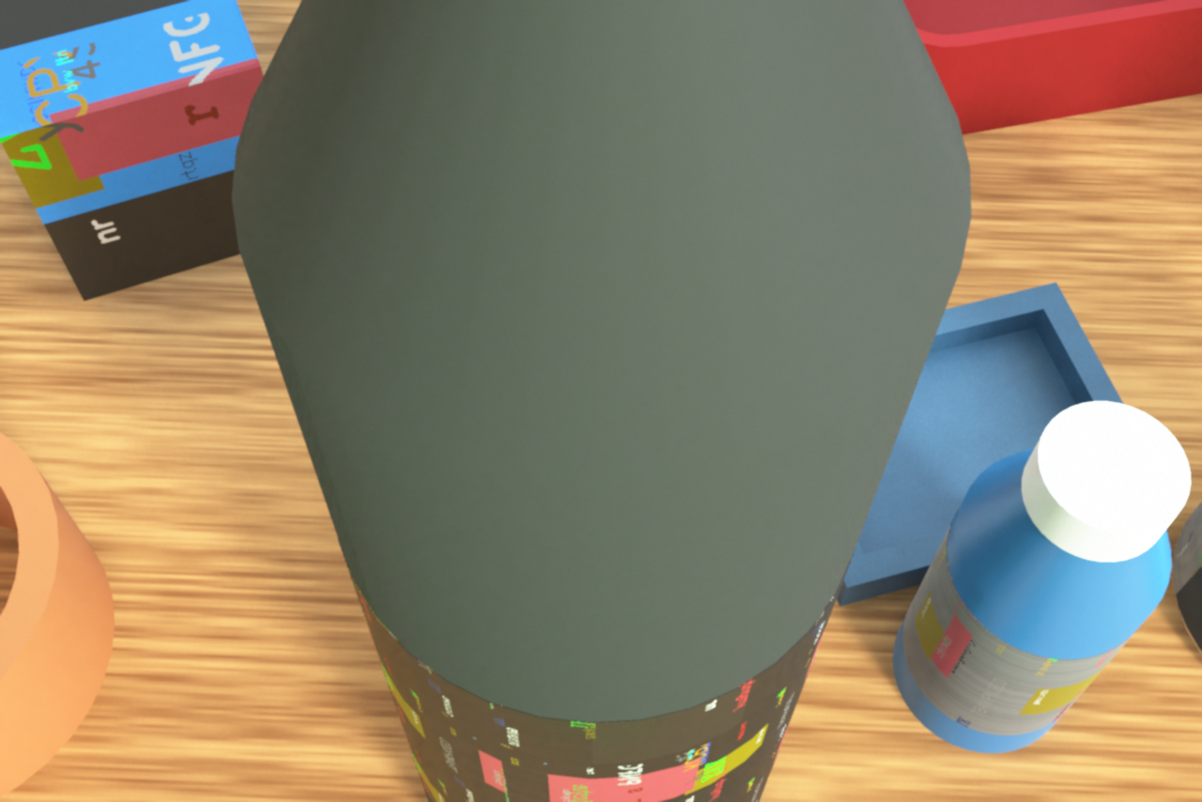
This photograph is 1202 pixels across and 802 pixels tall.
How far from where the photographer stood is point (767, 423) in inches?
5.88

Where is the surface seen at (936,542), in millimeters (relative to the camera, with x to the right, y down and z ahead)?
(91, 38, 388)

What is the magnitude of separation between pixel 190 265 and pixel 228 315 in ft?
0.071

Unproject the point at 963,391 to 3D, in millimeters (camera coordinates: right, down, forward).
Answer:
(107, -3, 425)

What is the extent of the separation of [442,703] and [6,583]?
0.697 feet

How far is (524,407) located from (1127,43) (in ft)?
1.238

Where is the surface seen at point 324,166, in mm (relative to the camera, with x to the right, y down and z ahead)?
(-28, -24, 146)

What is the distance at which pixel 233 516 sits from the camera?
0.405 meters

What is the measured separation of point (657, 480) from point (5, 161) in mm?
389

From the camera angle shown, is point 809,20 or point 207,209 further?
point 207,209

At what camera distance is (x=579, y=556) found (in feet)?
0.542

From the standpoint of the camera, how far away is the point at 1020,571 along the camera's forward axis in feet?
0.987

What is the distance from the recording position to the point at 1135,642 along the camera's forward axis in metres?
0.388

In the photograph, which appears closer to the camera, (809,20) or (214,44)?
(809,20)

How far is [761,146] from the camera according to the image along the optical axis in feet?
0.440

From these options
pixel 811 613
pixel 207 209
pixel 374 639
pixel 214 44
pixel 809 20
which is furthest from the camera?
pixel 207 209

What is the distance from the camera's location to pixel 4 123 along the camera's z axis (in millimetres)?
379

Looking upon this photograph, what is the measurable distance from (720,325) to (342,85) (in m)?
0.044

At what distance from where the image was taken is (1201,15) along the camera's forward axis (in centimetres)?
45.5

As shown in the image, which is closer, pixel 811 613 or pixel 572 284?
pixel 572 284

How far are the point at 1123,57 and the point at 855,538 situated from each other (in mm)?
315

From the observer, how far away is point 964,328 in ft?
1.393

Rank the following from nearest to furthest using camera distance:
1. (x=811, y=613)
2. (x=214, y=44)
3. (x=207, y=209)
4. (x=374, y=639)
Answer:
(x=811, y=613)
(x=374, y=639)
(x=214, y=44)
(x=207, y=209)
